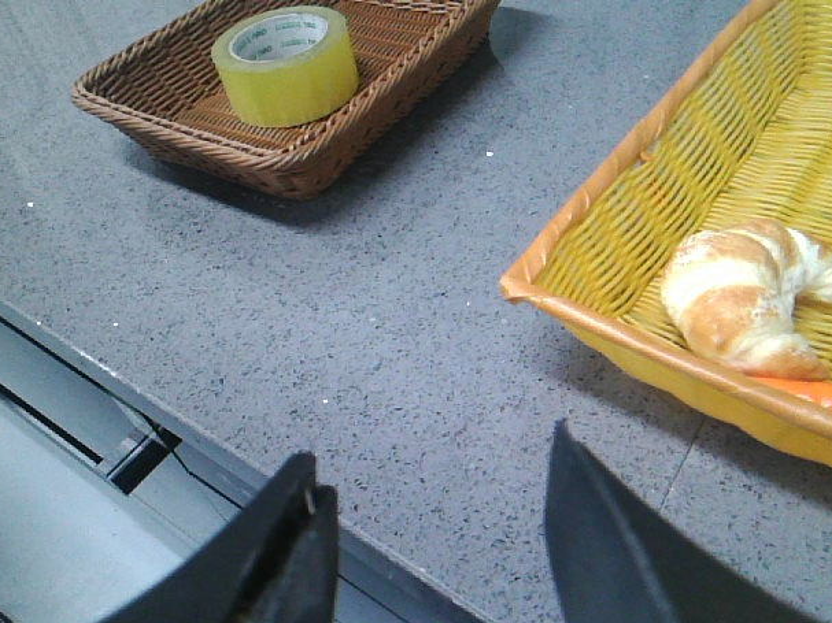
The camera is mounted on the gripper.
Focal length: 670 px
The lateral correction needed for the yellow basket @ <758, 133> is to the right.
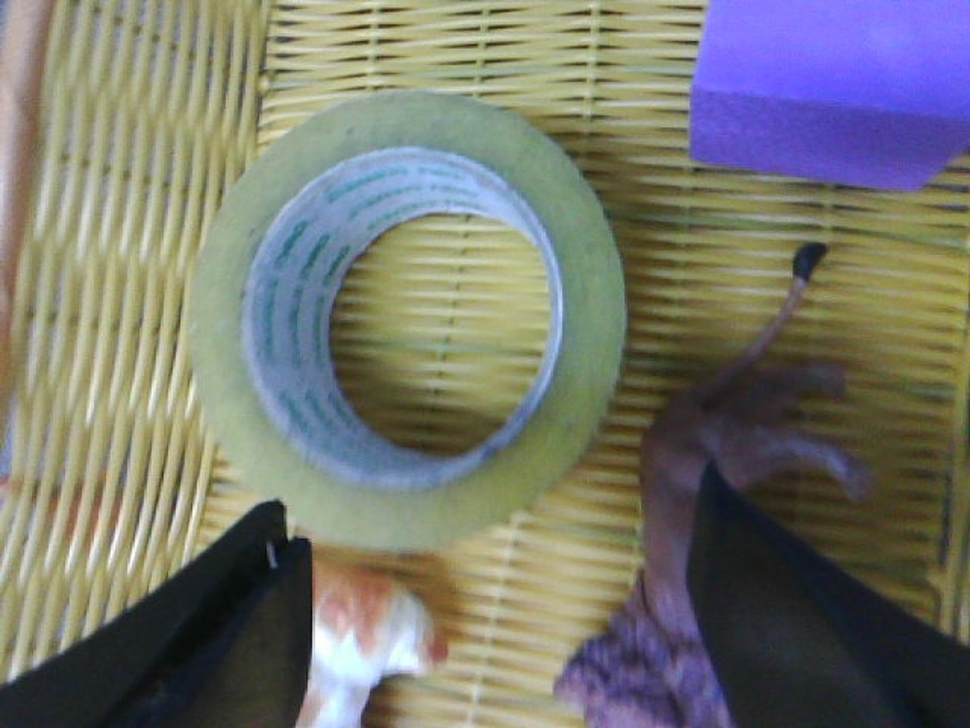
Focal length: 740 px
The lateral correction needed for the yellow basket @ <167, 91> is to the left.
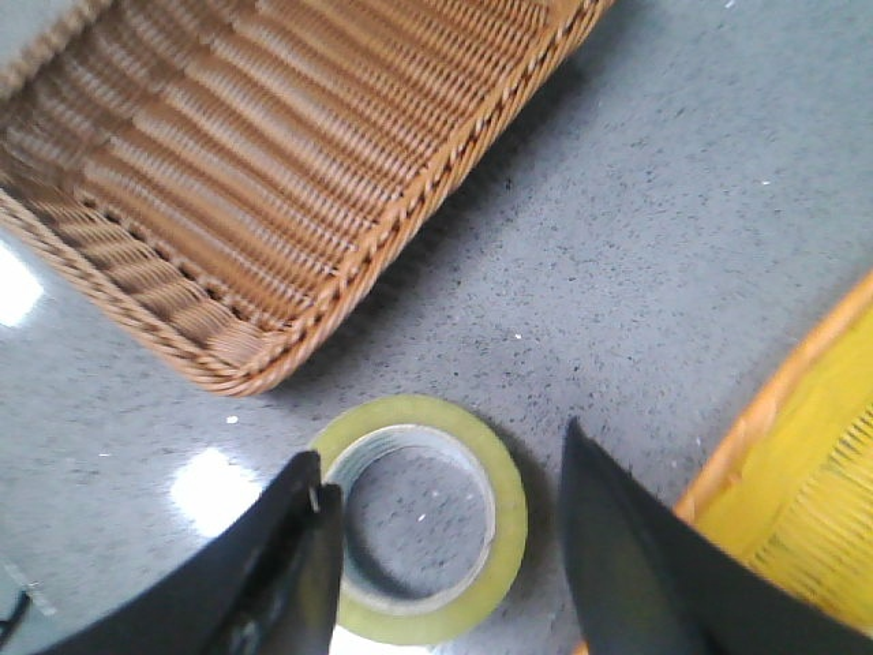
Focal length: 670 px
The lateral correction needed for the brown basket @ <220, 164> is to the left.
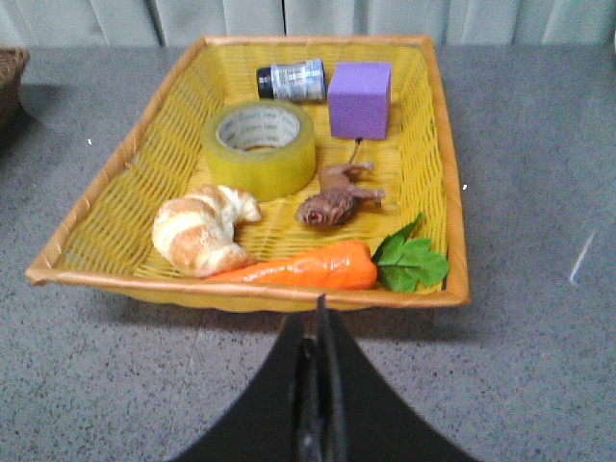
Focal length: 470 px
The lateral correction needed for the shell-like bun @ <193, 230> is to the left.
